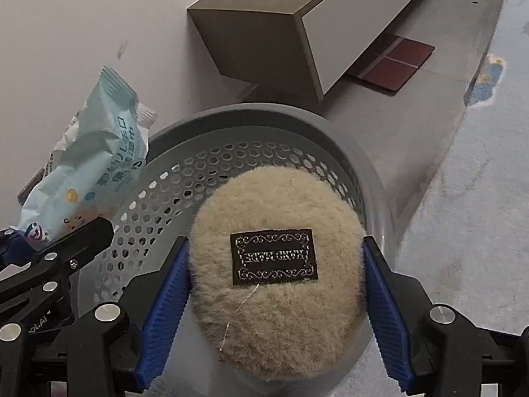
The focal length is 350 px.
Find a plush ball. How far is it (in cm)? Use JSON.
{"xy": [275, 278], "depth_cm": 10.1}
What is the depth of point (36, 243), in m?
0.147
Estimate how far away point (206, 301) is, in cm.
10.2
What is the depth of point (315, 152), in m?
0.274
